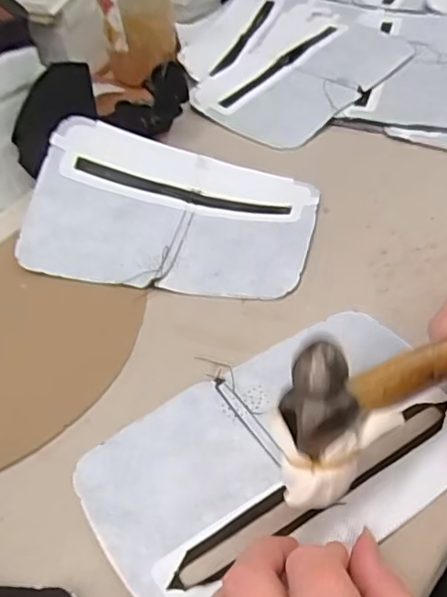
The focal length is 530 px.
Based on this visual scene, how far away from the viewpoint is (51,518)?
26.1cm

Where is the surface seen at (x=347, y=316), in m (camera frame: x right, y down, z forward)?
(0.078, 0.013, 0.332)

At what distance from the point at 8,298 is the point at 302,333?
7.58 inches

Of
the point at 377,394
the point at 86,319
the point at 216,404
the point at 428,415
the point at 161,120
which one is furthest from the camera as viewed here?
the point at 161,120

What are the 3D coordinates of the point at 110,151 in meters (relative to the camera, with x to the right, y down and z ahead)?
(-0.078, -0.098, 0.454)

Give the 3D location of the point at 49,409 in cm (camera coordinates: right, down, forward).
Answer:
(-9.5, 6.5, 31.1)

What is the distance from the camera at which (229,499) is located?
9.76 inches

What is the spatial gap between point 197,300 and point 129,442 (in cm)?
11.3

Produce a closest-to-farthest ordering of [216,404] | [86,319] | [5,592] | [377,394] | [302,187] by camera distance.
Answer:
[377,394]
[5,592]
[216,404]
[86,319]
[302,187]

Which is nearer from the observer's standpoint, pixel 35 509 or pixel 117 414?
pixel 35 509

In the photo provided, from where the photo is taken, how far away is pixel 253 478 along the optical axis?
25.4cm

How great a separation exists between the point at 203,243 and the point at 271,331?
9.9 cm

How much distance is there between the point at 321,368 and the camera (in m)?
0.189

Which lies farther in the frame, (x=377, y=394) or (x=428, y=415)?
(x=428, y=415)

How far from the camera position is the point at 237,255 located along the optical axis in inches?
15.43

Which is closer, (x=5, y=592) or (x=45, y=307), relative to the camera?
(x=5, y=592)

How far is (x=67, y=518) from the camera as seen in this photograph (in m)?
0.259

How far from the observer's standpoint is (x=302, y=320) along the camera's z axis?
1.106 feet

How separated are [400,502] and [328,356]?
0.096m

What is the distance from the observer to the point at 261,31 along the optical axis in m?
0.621

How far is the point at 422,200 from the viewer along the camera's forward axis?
41.0 centimetres

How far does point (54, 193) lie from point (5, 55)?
88mm

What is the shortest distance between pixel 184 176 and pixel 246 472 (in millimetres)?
258
